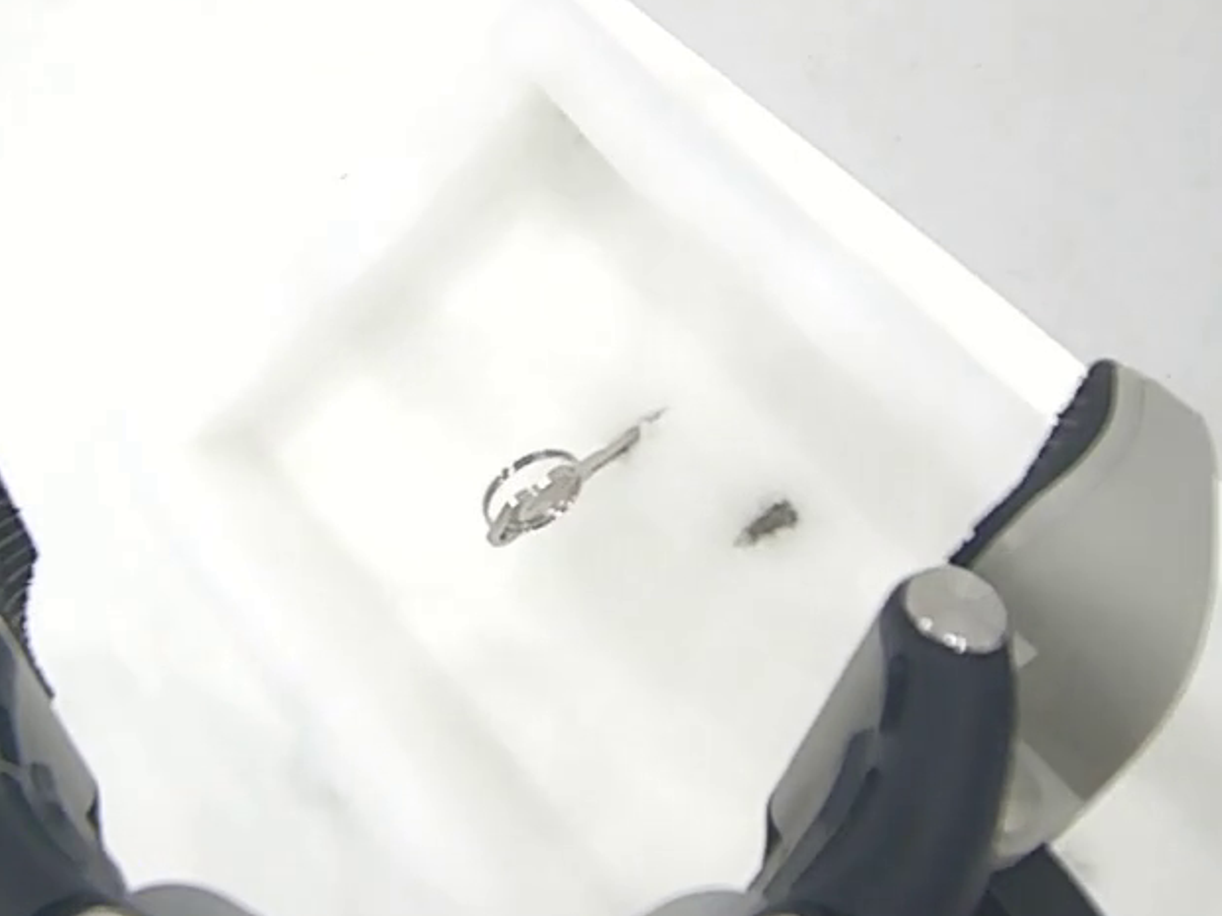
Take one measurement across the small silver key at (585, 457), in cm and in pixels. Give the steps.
Physical size ~ 5.0 cm
Edge pixels: (486, 523), (653, 412)
Size in pixels = sqrt((653 - 486)**2 + (523 - 412)**2) = 201 px
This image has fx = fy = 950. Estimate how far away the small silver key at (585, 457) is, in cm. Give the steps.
Depth = focal length * physical size / size in pixels = 950 * 5.0 / 201 = 23.6 cm
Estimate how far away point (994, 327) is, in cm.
21.3
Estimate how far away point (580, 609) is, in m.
0.229
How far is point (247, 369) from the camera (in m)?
0.275
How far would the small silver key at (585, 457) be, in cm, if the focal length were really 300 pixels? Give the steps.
Depth = focal length * physical size / size in pixels = 300 * 5.0 / 201 = 7.5 cm
